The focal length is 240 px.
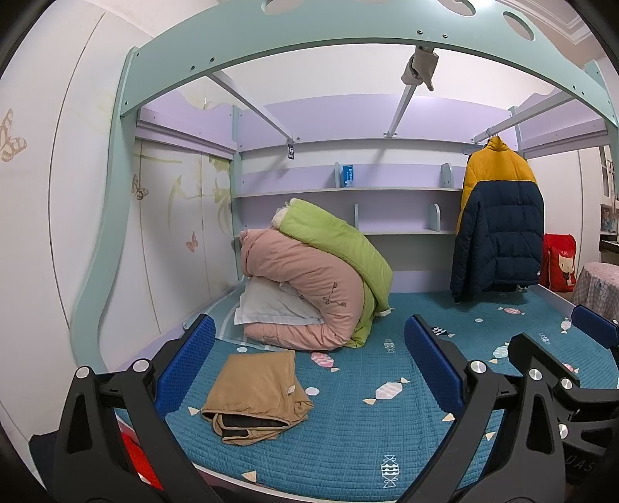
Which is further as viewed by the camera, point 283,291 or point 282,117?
point 282,117

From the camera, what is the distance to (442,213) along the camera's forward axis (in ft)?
4.02

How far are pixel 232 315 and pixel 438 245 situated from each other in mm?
1221

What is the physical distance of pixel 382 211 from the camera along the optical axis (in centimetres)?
131.2

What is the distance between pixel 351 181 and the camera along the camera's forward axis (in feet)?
4.20

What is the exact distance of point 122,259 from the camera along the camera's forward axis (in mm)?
660

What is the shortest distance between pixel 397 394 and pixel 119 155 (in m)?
1.20

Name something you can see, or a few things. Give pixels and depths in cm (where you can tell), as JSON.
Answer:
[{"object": "red bag", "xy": [559, 267]}, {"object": "covered table", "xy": [598, 290]}, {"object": "teal mattress cover", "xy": [368, 426], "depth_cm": 49.6}, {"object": "folded tan garment", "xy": [257, 391], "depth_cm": 53.9}]

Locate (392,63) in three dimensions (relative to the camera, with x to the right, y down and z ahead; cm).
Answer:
(55.0, -123.2, 114.0)

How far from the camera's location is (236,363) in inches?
24.99

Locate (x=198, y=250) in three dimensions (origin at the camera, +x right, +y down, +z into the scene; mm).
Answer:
(-563, -1, 1118)

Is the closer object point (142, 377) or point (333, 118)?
point (142, 377)

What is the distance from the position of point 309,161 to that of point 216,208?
0.62 m

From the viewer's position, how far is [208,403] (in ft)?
1.64

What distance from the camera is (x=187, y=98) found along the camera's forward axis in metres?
0.88

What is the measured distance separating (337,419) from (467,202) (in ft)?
3.37

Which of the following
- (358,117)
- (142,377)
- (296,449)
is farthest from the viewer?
(358,117)

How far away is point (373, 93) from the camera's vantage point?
1.22 m
